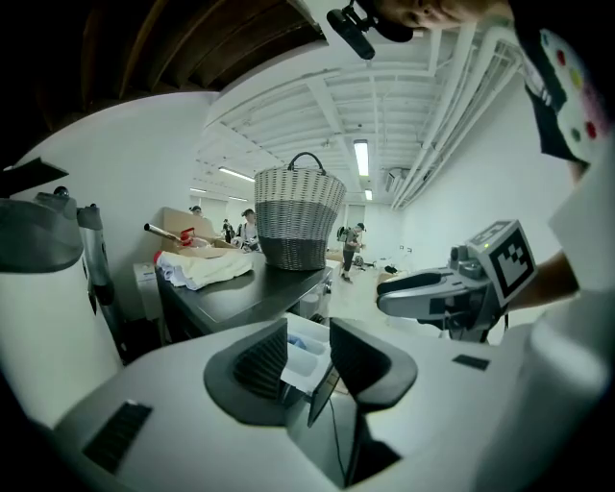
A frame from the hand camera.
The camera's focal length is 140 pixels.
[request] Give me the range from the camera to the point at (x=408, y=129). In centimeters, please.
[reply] 142.2cm.
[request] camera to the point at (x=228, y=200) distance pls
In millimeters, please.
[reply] 4690mm.
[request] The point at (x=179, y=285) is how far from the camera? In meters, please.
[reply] 0.312m.
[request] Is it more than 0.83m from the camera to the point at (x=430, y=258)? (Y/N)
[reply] Y.
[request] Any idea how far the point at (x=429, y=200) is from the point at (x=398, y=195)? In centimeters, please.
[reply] 111.7cm.
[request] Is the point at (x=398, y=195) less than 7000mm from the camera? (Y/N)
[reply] Y.
